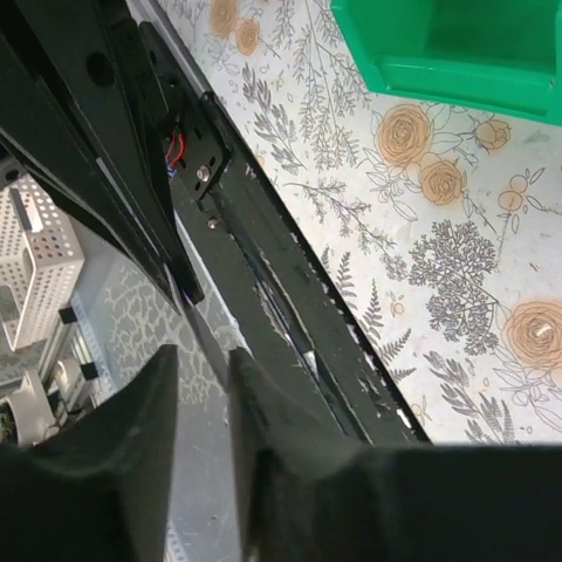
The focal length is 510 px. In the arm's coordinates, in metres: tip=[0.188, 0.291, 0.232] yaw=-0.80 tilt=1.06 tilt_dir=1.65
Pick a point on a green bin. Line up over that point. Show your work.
Green bin: at (488, 63)
Where the gripper would land: (540, 250)
Error right in the picture ≈ -0.020 m
Error up in the picture ≈ 0.093 m
Picture right, in the arm's axes = (cos(yaw), sin(yaw)) = (cos(-0.80), sin(-0.80)) = (0.697, -0.717)
Picture up, in the arm's axes = (-sin(yaw), cos(yaw)) = (0.717, 0.697)
Move = error right × picture right + error up × picture up = -0.020 × (0.697, -0.717) + 0.093 × (0.717, 0.697) = (0.053, 0.079) m
Target = tip + move = (0.188, 0.291) + (0.053, 0.079) = (0.241, 0.370) m
Length of the move = √(0.053² + 0.079²) = 0.095 m
Lined up to begin with (within 0.02 m)? 0.095 ≥ 0.02, so no
